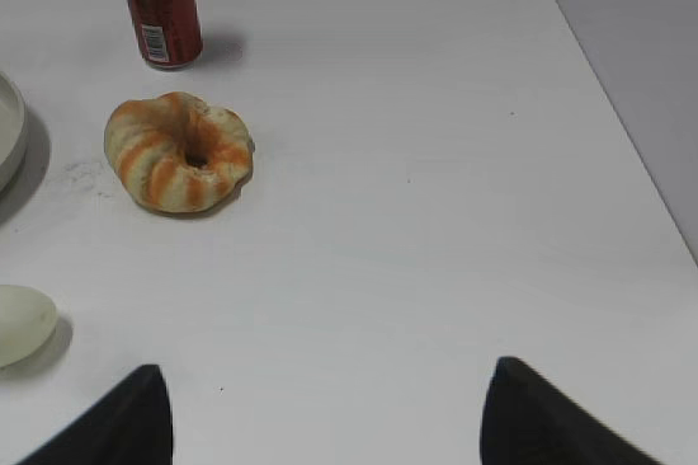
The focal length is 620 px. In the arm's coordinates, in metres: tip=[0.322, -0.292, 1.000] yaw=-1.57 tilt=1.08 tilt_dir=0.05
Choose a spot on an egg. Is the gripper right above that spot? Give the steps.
Egg: at (1, 325)
Where the gripper would land: below the picture
Gap right in the picture ~ -0.186 m
Gap up in the picture ~ 0.134 m
Picture right, in the arm's axes = (cos(yaw), sin(yaw)) = (cos(-1.57), sin(-1.57)) = (0.001, -1.000)
Picture up, in the arm's axes = (-sin(yaw), cos(yaw)) = (1.000, 0.001)
Move = gap right * picture right + gap up * picture up = -0.186 * (0.001, -1.000) + 0.134 * (1.000, 0.001) = (0.134, 0.186) m
Target = tip + move = (0.322, -0.292) + (0.134, 0.186) = (0.456, -0.106) m
Distance to move = sqrt(0.134**2 + 0.186**2) = 0.229 m
Lined up (within 0.02 m)? 0.229 >= 0.02, so no
